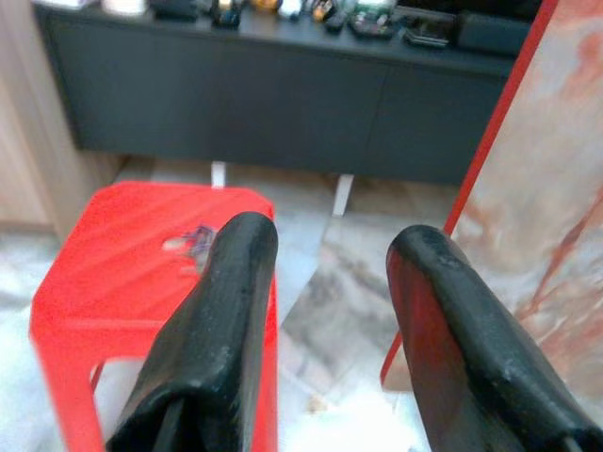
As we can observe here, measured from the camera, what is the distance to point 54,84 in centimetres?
90.9

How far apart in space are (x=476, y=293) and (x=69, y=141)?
114.1 centimetres

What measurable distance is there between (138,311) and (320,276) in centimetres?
74.2

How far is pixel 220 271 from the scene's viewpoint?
0.073 meters

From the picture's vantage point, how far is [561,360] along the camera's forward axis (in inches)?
23.13

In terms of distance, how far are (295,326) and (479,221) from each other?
672 millimetres

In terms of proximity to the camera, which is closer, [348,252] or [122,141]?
[122,141]

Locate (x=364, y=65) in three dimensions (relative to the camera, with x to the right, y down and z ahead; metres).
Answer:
(0.145, -0.374, 0.910)

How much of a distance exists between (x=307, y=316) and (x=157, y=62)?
720 mm

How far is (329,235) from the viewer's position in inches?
49.42

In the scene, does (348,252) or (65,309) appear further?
(348,252)

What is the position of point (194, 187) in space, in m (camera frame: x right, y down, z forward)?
(-0.170, -0.055, 0.600)

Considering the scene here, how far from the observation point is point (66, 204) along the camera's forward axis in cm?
100.3

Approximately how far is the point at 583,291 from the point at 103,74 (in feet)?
3.366

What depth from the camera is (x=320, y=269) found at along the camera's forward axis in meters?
1.137

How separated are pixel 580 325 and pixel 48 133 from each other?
3.645ft

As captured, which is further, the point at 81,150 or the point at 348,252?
the point at 348,252

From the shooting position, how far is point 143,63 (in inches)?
35.02

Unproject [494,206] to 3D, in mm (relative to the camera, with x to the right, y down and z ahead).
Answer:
(192, -16, 385)

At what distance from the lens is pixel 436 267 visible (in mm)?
78

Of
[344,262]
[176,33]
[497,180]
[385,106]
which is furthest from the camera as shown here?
[344,262]

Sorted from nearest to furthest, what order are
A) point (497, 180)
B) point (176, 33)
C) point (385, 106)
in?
point (497, 180) → point (176, 33) → point (385, 106)

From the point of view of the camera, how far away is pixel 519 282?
1.513 ft
